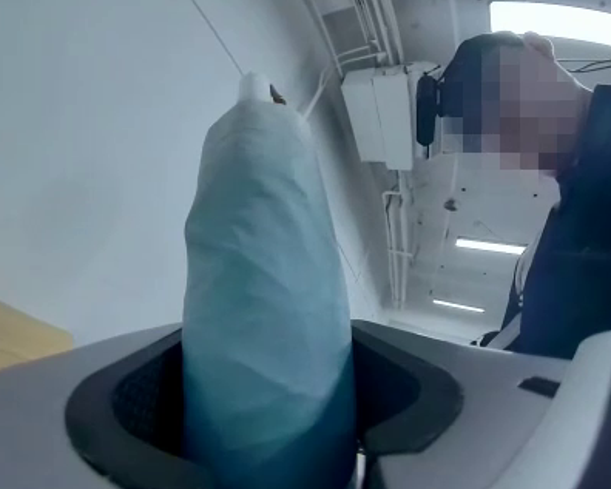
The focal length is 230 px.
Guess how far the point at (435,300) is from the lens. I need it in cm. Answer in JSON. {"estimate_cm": 665.2}
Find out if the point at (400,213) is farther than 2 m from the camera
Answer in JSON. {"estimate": true}
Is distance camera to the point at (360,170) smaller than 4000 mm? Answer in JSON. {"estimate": true}
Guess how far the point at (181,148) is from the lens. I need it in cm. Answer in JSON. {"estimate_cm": 82.5}
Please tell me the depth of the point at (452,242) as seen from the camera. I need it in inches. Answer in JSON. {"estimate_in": 189.5}
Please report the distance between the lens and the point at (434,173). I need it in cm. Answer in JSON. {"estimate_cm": 336.9}
